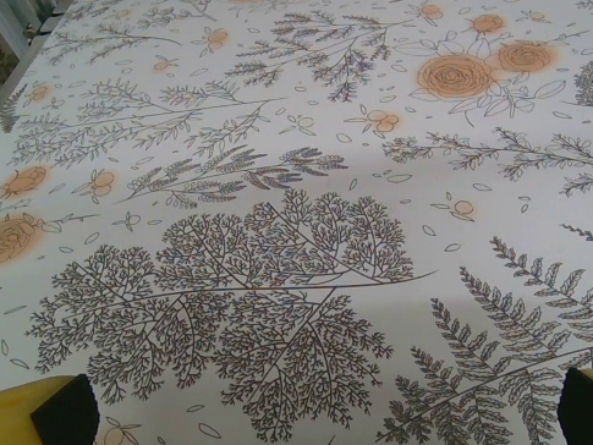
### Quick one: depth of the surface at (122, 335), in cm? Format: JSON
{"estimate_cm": 18.8}

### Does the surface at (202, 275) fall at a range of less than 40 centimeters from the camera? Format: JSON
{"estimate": true}

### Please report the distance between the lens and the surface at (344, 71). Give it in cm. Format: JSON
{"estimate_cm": 27.1}

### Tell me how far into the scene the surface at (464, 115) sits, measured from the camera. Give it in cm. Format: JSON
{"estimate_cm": 23.4}

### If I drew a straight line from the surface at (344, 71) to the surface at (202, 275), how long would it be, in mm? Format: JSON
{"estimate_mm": 146}

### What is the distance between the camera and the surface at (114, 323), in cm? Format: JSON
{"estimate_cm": 19.1}

